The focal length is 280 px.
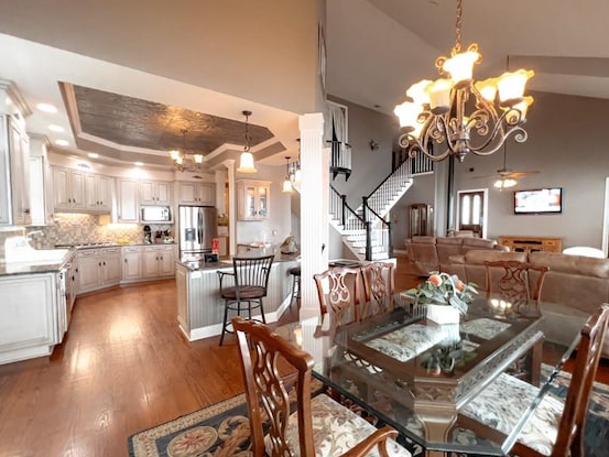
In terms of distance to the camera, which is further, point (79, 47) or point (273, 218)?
point (273, 218)

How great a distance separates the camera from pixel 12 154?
2790mm

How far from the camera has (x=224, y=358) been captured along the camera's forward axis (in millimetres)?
2828

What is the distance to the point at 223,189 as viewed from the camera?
6800mm

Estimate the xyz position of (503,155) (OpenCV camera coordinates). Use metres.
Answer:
(6.08, -2.20, 8.49)

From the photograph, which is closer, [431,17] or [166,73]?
[166,73]

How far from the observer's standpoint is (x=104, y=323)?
3.81m

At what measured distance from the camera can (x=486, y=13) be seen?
4.34 meters

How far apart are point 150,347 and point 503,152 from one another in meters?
10.2

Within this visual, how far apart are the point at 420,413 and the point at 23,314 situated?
12.0ft

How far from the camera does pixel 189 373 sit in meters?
2.54

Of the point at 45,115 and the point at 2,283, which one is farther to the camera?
the point at 45,115

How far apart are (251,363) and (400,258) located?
9690mm

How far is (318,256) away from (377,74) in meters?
5.71

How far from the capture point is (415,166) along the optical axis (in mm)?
9331

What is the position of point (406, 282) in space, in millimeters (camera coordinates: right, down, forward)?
(2262, 1202, 6082)

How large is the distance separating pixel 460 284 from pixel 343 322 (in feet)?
2.72

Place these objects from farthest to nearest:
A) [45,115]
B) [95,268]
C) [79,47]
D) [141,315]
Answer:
[95,268]
[141,315]
[45,115]
[79,47]

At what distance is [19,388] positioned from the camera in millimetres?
2302

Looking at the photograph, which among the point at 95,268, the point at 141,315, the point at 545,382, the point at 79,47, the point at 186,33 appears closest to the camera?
the point at 545,382

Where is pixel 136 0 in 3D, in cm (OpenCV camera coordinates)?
(-136, -184, 231)

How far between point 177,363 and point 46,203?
12.1ft

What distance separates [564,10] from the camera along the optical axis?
151 inches
